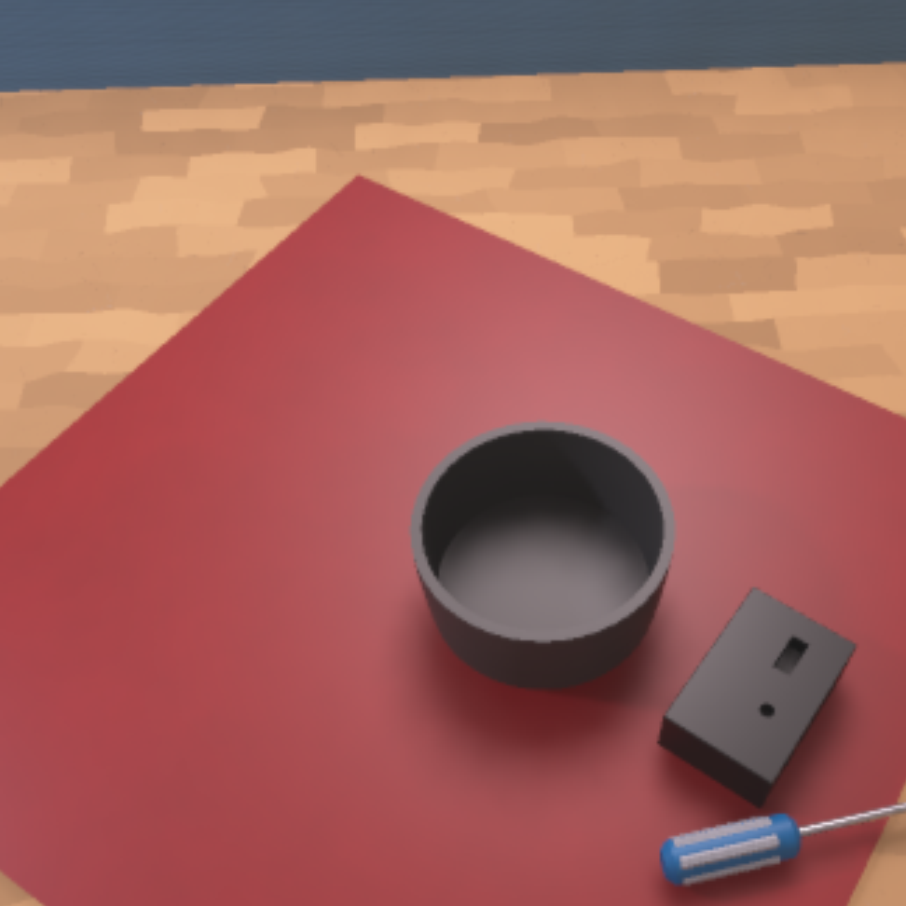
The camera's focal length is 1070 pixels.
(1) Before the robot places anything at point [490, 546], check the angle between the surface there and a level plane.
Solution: 0 deg.
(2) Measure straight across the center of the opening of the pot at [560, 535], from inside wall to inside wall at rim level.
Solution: 3.9 in.
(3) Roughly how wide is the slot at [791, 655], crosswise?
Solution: 0.3 in.
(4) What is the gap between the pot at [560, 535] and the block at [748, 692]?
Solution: 1.1 in.
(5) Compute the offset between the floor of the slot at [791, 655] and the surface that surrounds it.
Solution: 0.4 in.
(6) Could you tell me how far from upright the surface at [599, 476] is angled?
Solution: 4 deg.
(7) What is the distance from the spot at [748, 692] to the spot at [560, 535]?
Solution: 4.6 in.
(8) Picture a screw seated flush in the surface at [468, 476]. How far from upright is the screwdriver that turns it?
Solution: 87 deg.
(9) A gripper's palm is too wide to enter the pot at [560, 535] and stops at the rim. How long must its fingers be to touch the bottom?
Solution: 1.8 in.
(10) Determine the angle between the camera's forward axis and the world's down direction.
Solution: 38 deg.
